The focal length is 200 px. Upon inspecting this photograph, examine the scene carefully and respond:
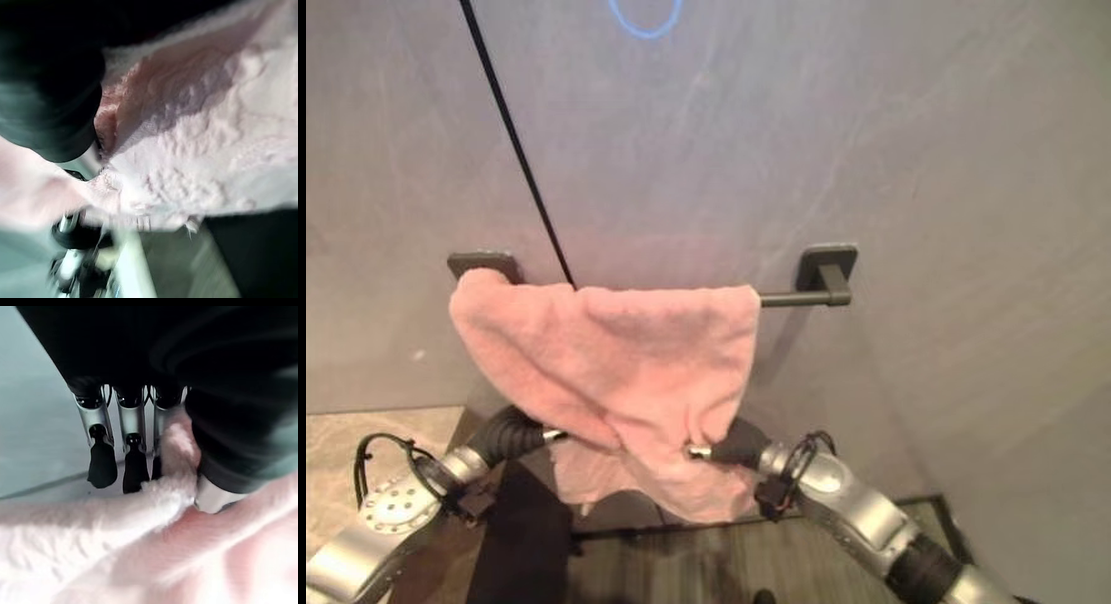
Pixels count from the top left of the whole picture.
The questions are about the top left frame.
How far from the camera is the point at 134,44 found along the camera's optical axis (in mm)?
88

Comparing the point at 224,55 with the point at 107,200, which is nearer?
the point at 224,55

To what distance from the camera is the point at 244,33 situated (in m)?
0.110

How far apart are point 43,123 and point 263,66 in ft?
0.383

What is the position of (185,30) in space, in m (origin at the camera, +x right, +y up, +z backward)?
(0.016, 0.054, -0.095)

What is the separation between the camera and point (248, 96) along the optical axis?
0.124 m

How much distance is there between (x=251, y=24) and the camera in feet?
0.359

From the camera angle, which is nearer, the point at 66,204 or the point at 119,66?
the point at 119,66

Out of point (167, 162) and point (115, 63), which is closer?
point (115, 63)

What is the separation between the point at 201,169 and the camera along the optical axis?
0.150m

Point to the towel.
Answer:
(215,142)

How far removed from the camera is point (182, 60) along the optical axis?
0.112 meters

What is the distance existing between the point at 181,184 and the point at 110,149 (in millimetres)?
73

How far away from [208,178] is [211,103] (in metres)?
0.065

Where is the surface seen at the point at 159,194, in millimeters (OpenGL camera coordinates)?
(8, -37, -163)

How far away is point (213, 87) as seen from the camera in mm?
119

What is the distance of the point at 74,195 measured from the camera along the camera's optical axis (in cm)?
16.8

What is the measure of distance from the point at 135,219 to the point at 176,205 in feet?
0.128
